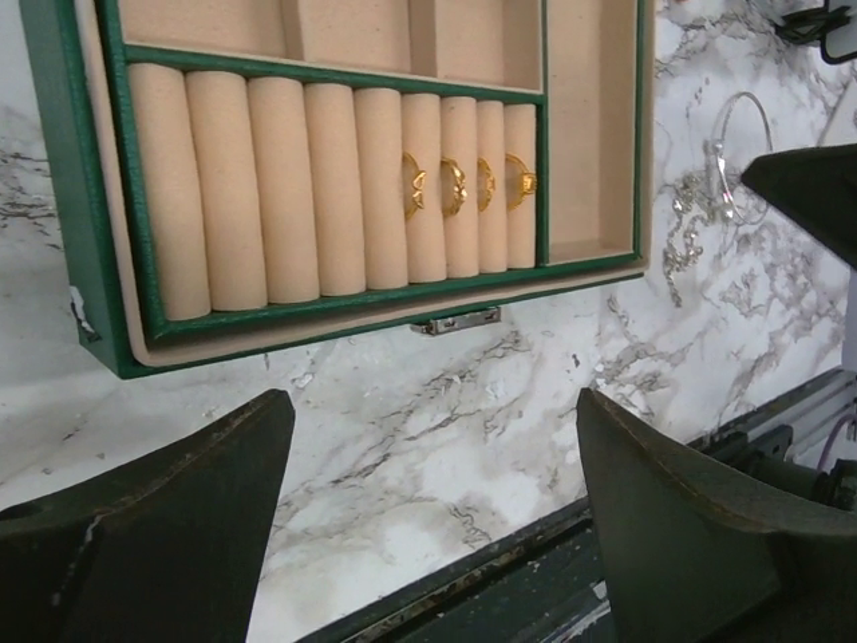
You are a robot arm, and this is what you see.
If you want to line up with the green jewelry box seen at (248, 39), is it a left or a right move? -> left
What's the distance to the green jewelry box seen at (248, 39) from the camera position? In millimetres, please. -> 151mm
